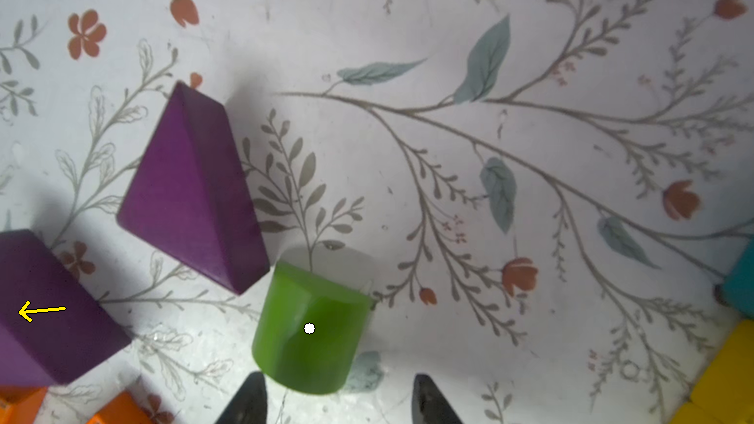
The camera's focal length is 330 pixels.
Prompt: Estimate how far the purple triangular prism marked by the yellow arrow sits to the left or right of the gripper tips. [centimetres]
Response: left 10.4

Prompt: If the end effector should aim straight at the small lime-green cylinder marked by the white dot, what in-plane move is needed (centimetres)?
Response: left 1.0 and up 1.4

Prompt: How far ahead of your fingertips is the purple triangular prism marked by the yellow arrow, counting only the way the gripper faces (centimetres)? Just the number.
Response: 1.8

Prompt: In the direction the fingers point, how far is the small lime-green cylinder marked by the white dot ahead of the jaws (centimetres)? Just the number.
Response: 1.1

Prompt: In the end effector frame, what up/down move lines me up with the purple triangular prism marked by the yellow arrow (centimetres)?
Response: up 1.2

